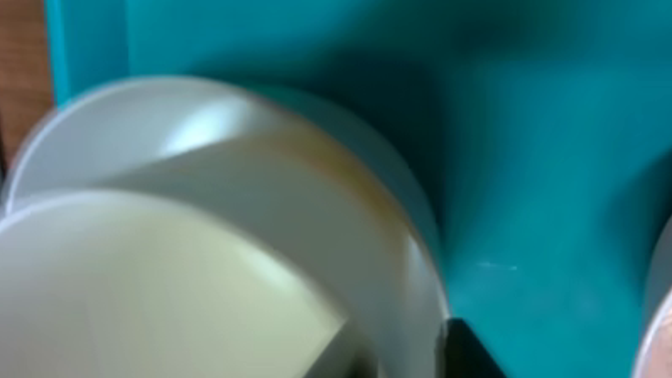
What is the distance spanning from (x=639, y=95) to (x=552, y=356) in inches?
3.41

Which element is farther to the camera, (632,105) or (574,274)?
(574,274)

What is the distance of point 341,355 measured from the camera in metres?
0.080

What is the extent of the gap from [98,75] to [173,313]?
0.087m

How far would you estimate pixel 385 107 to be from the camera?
157 mm

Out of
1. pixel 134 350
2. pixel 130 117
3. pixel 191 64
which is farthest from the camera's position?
pixel 191 64

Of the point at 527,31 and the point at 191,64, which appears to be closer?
the point at 527,31

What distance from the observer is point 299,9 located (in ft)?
0.506

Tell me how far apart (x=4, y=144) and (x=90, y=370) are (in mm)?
130

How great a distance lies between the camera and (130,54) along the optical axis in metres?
0.179

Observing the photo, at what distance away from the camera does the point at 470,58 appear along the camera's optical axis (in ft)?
0.471

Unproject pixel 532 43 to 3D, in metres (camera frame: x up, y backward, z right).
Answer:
(0.038, -0.137, 0.052)

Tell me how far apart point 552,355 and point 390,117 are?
0.299ft

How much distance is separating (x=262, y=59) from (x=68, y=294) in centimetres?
8.2

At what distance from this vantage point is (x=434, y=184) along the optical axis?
0.528ft

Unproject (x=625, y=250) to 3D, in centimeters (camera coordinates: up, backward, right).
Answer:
(-1.8, -14.9, 8.3)

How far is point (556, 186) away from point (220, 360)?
9.8 centimetres

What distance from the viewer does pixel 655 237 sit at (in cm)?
14.4

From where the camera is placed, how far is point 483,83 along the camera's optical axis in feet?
0.476

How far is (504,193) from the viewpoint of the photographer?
155 mm

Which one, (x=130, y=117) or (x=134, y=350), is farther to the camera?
(x=130, y=117)

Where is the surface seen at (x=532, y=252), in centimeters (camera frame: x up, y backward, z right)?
(-1.9, -15.9, 5.9)

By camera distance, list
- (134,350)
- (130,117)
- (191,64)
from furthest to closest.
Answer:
(191,64) > (130,117) > (134,350)
